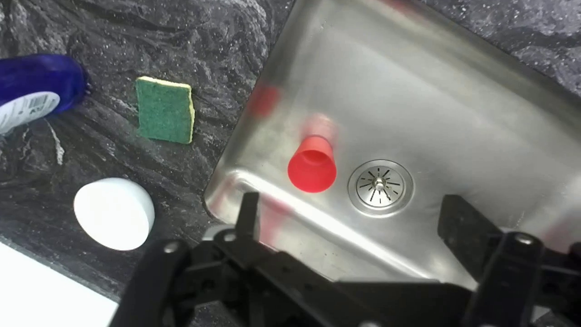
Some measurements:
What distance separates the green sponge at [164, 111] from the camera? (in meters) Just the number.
0.434
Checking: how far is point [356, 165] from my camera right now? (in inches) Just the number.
23.6
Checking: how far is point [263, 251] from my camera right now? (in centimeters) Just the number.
10.5
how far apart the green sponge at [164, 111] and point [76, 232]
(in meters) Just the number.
0.267
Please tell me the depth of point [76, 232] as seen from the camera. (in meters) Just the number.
0.529
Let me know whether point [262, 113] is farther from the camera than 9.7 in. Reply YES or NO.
YES.
